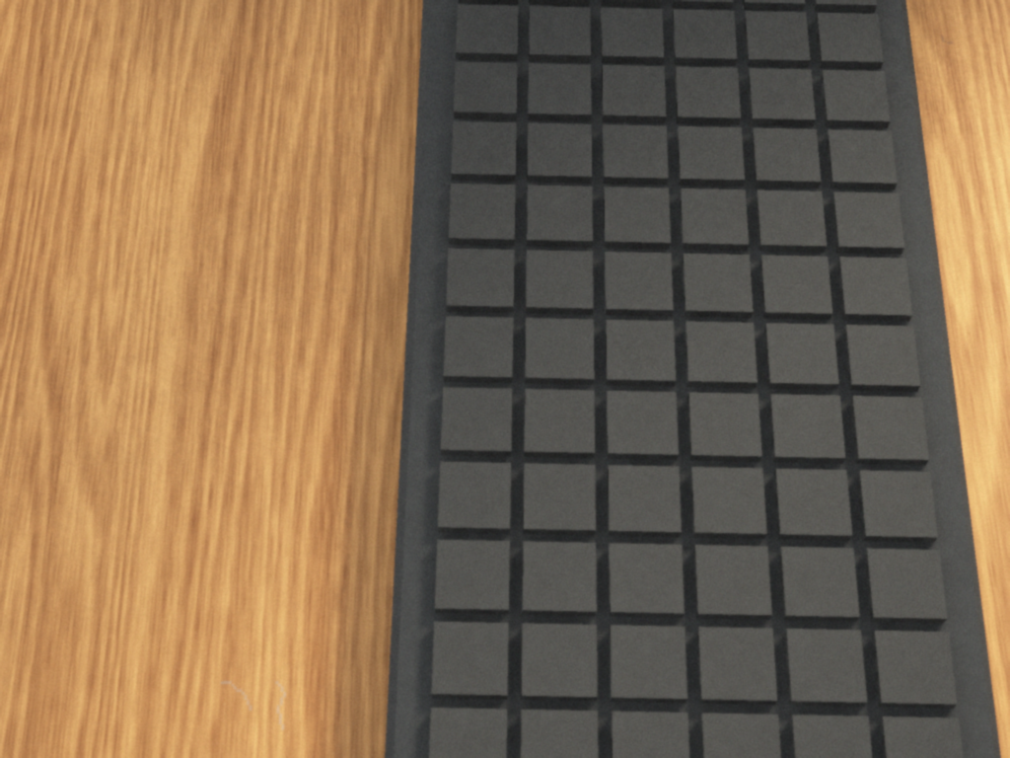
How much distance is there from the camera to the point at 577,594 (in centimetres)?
36.2

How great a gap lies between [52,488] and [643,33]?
189mm

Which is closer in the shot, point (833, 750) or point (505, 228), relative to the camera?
point (833, 750)

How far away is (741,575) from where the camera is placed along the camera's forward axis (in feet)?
1.196

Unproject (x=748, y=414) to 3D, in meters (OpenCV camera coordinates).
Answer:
(0.056, 0.008, 0.383)

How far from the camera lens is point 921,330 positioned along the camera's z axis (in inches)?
15.67

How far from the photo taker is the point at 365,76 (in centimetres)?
44.9

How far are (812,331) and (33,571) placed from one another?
18.9 cm

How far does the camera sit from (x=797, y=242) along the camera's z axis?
1.331 ft

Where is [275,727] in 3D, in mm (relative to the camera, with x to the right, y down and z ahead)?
(-50, 76, 364)

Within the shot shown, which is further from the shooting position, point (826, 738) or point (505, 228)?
point (505, 228)

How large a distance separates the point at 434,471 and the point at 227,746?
0.076 metres

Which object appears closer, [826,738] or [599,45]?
[826,738]

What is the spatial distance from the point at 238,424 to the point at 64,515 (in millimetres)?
45

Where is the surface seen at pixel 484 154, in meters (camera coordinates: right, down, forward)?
(-0.005, -0.056, 0.417)

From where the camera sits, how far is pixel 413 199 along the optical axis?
0.415 m

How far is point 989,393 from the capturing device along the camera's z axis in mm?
406

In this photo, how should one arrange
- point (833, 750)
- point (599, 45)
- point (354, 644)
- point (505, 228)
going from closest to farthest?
point (833, 750)
point (354, 644)
point (505, 228)
point (599, 45)

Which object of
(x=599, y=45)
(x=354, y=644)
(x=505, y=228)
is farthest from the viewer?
(x=599, y=45)

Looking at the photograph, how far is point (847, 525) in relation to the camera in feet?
1.216

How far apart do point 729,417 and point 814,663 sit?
0.198 feet

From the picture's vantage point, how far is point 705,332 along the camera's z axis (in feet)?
1.291

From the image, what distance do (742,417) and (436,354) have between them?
0.239ft
